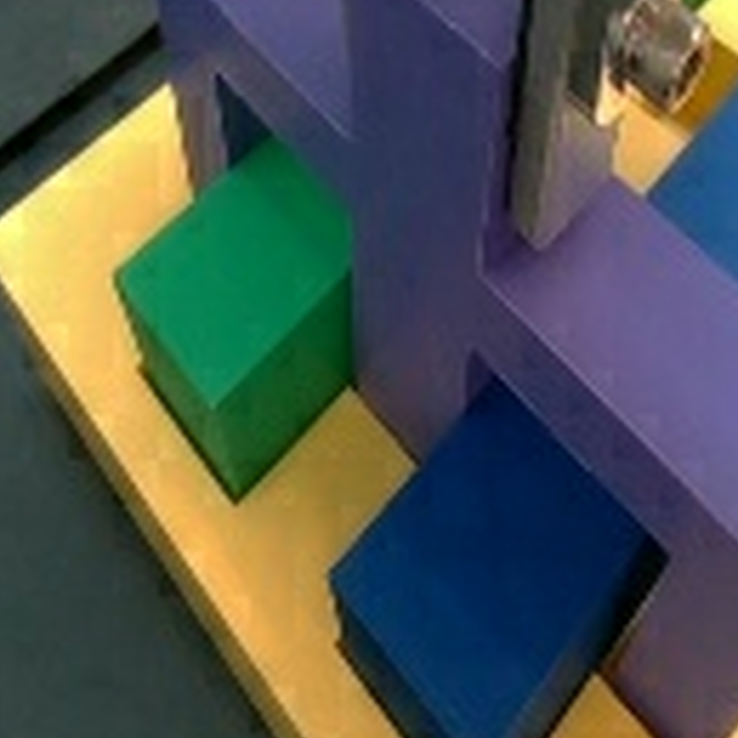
**The spot at <525, 241> and the spot at <615, 53>: which one is nearer to the camera?**
spot at <615, 53>

**Quick one: depth of the spot at <263, 496>? (in meters) Round it. Leave out the unit.**
0.20

**At what distance from the camera does the spot at <320, 587> appear? (in meters) Round it. Leave out the unit.**
0.19

**Looking at this photo, what's the depth of the spot at <173, 456>? (in meters) Round it. Leave out the unit.**
0.21

**i need the depth for the spot at <218, 349>
(in meters) Round it. Leave out the unit.**
0.18

**Estimate the camera's range to the spot at <326, 133>. (in meters) Round it. Leave out the unit.**
0.16

